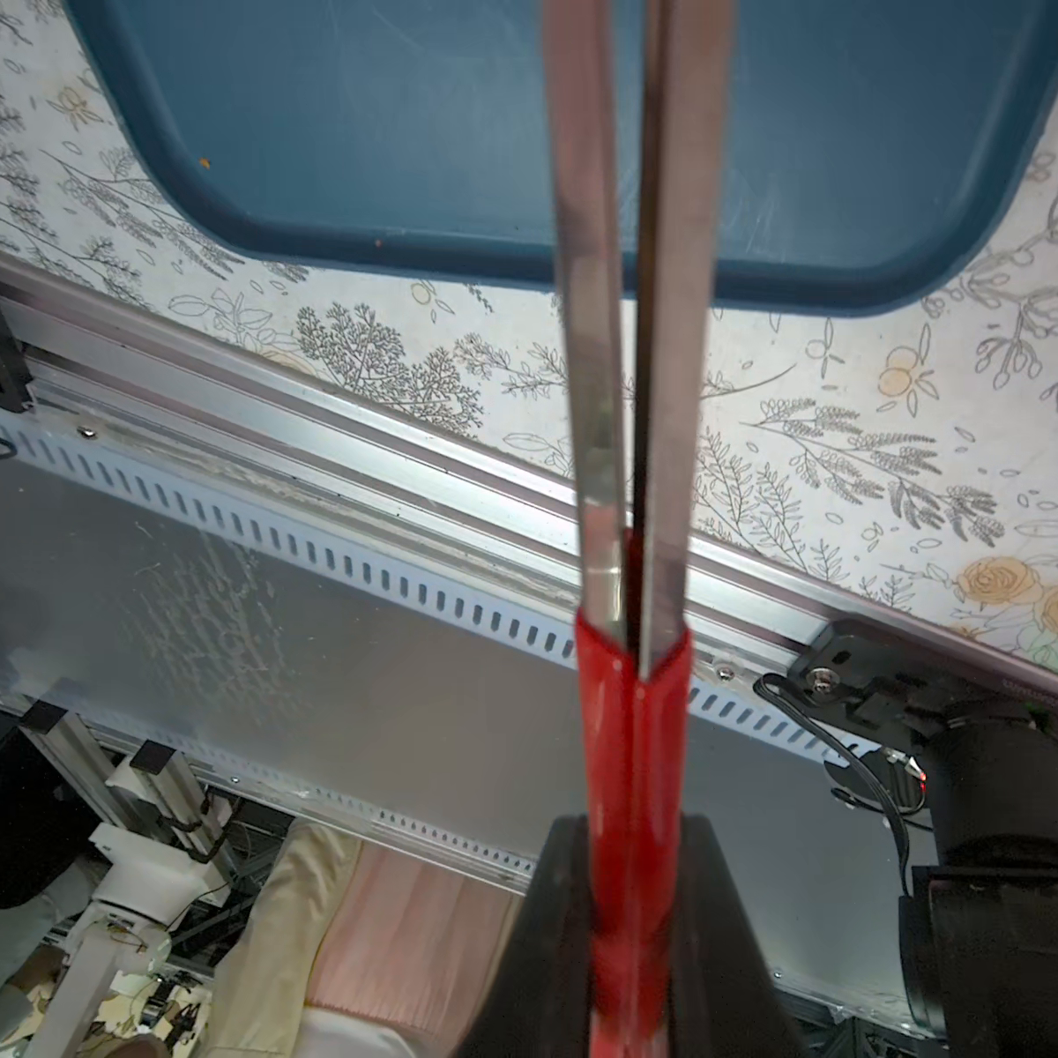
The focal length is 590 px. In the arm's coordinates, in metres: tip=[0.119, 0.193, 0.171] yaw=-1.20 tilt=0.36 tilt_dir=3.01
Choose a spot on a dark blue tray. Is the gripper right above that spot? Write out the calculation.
Dark blue tray: pixel (340, 130)
Where the gripper would land: (617, 862)
Error right in the image ≈ -0.119 m
Error up in the image ≈ 0.055 m
Image right, in the arm's axes = (cos(yaw), sin(yaw)) = (cos(-1.20), sin(-1.20)) = (0.362, -0.932)
Image up, in the arm's axes = (-sin(yaw), cos(yaw)) = (0.932, 0.362)
Move = error right × image right + error up × image up = -0.119 × (0.362, -0.932) + 0.055 × (0.932, 0.362) = (0.008, 0.131) m
Goal = tip + move = (0.119, 0.193) + (0.008, 0.131) = (0.127, 0.324) m
Length of the move = √(0.008² + 0.131²) = 0.131 m
Lined up (within 0.02 m)? 0.131 ≥ 0.02, so no
